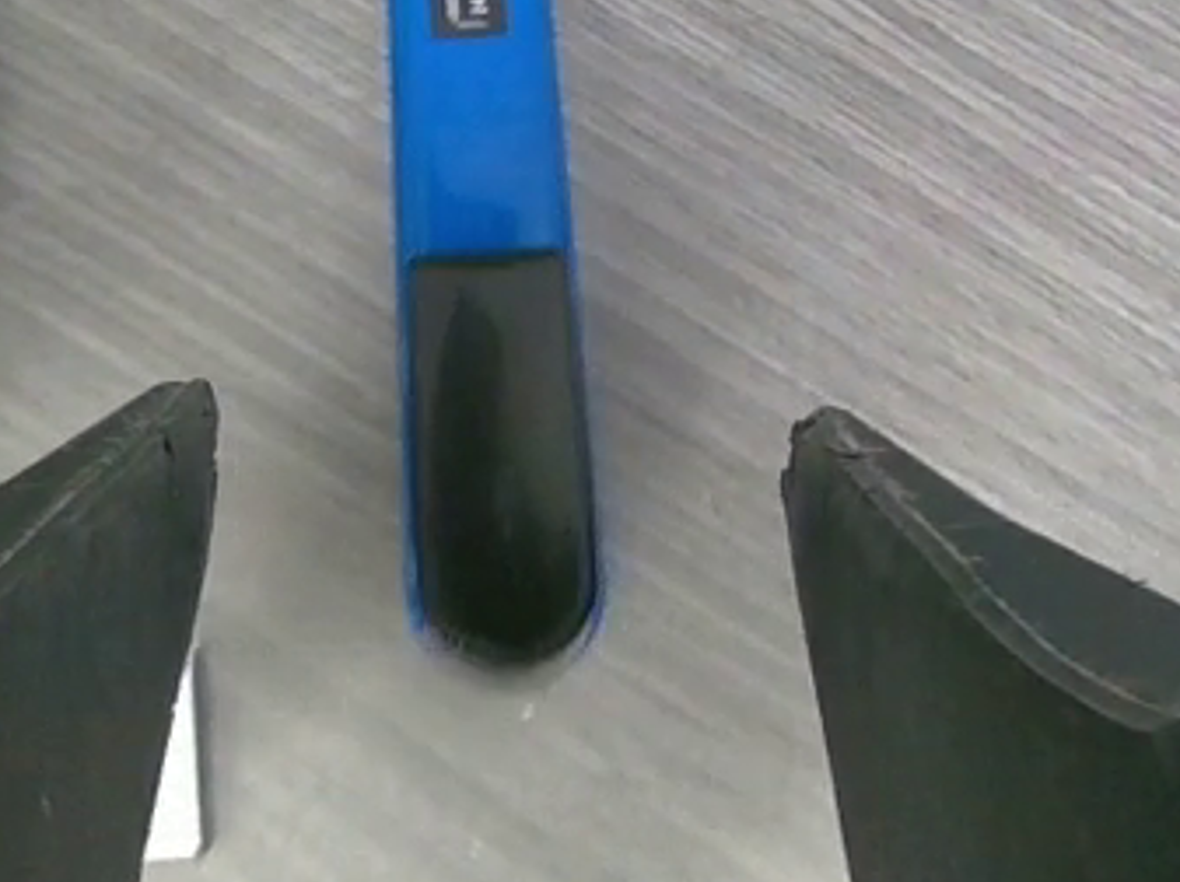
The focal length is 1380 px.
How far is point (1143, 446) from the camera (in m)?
0.263
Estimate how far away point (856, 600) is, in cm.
12.0
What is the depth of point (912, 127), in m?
0.273
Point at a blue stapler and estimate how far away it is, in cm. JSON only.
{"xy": [502, 540], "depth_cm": 19.9}
